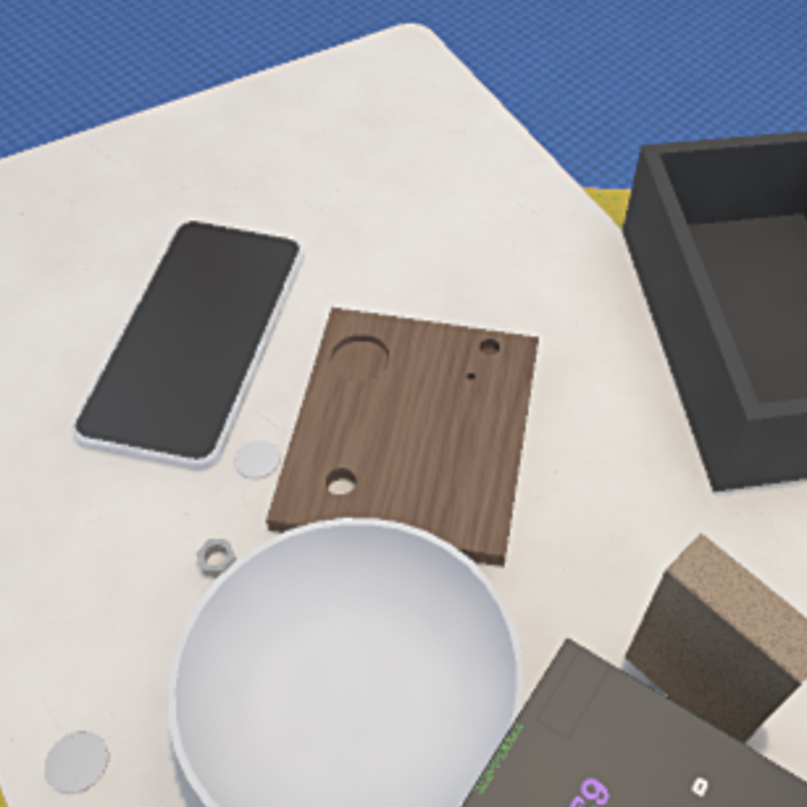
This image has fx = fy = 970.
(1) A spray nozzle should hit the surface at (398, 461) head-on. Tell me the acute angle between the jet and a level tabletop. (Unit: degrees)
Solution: Around 90 deg.
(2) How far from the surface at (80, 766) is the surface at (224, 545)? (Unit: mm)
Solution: Around 110 mm.
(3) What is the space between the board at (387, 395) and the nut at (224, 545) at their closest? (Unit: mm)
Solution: Around 19 mm.
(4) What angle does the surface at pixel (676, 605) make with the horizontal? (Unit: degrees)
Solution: Around 90 deg.
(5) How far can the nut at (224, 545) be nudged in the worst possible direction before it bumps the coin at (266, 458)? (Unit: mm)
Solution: Around 38 mm.
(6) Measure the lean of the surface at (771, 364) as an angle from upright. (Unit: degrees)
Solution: Around 90 deg.
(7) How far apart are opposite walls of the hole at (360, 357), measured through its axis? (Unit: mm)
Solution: Around 31 mm.
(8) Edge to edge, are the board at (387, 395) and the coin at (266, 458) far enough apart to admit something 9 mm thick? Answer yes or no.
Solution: No.
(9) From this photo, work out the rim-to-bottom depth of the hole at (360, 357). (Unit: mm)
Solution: Around 6 mm.
